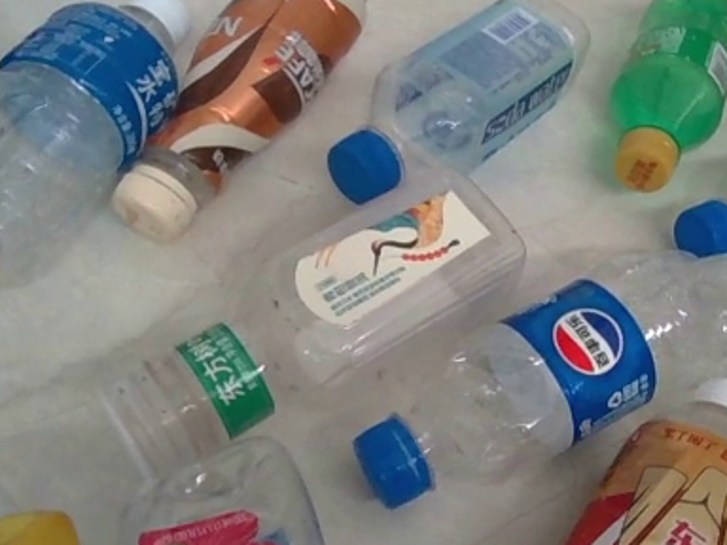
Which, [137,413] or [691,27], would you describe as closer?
[137,413]

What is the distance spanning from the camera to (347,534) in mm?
277

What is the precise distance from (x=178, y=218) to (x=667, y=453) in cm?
21.7

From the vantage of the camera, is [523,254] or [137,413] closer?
[137,413]

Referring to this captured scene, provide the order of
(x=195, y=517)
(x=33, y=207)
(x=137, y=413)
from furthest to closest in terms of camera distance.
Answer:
(x=33, y=207), (x=137, y=413), (x=195, y=517)

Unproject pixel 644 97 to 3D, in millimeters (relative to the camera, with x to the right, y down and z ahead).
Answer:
(147, -92, 375)

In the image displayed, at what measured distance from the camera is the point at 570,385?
0.857 feet

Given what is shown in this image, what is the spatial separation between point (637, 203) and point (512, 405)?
18.3cm

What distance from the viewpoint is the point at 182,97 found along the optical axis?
0.342 metres

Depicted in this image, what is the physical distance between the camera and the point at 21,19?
414mm

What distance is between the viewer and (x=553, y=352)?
26.6 cm

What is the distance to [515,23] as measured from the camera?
0.376 meters

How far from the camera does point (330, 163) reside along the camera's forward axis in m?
0.345

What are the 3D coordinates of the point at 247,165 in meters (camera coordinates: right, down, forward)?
(-0.056, -0.053, 0.374)

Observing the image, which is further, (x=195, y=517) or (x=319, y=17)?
(x=319, y=17)

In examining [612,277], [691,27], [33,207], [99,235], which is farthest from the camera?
[691,27]

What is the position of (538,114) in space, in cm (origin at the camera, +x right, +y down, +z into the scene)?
(9.5, -8.5, 39.4)

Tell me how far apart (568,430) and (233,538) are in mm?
122

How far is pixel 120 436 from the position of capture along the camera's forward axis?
0.249m

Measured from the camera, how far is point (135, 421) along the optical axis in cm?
25.0

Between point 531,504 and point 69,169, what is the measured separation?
22.9 centimetres

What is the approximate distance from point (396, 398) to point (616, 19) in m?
0.331

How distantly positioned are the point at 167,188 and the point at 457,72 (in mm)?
141
